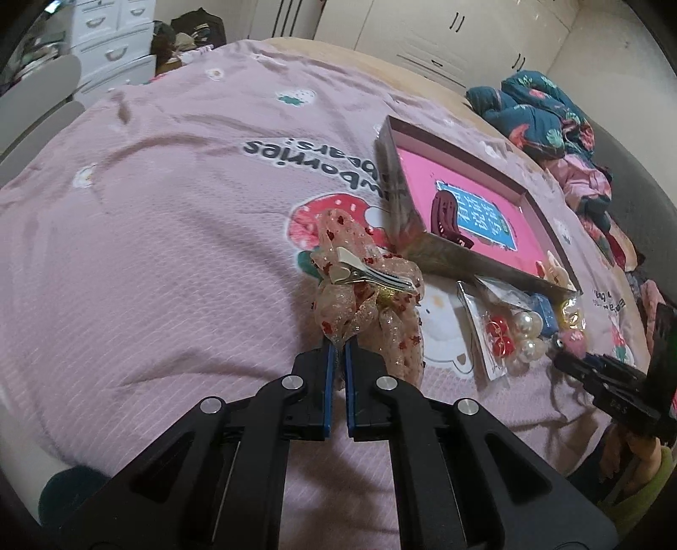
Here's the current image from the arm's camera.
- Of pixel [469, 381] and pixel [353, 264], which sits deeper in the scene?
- Pixel [469, 381], by depth.
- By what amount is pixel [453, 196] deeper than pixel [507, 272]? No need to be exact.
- Close to 7 centimetres.
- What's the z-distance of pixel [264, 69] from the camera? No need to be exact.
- Close to 38 centimetres.
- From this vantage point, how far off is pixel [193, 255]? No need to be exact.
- That's 14 centimetres.
